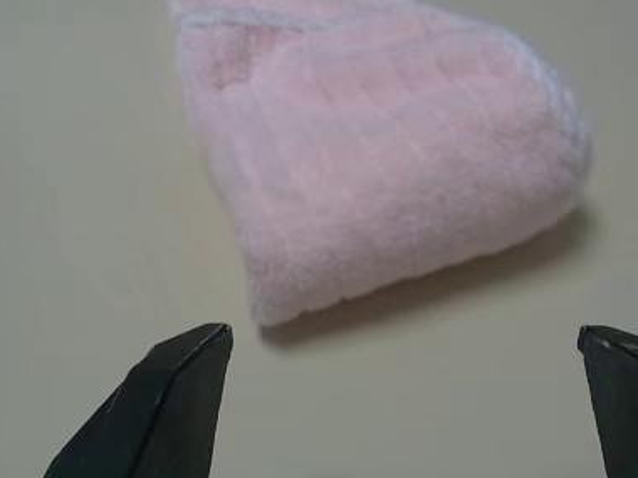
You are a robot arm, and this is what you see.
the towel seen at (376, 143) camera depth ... 8.3 inches
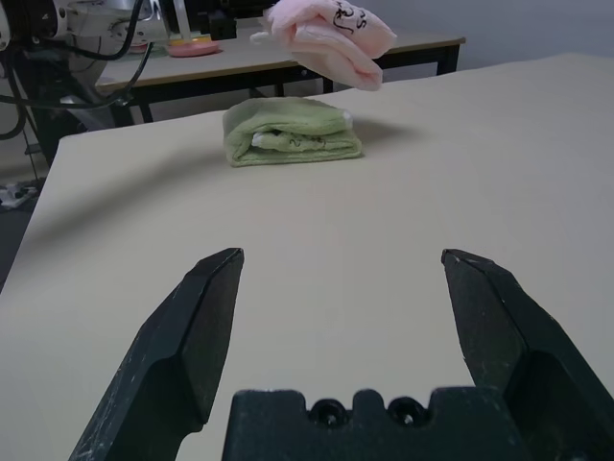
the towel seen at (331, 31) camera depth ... 15.9 inches
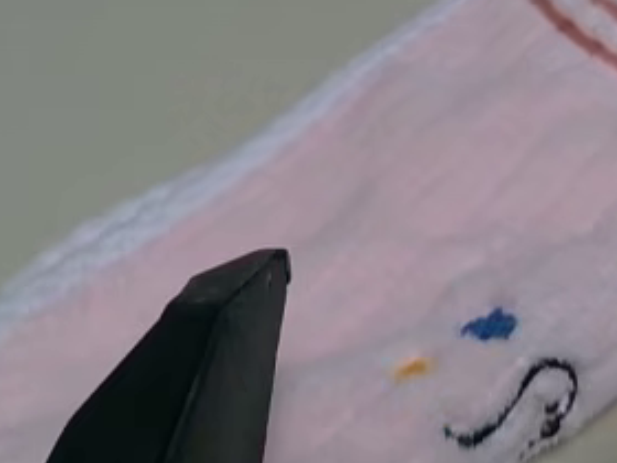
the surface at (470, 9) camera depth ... 10.3 inches
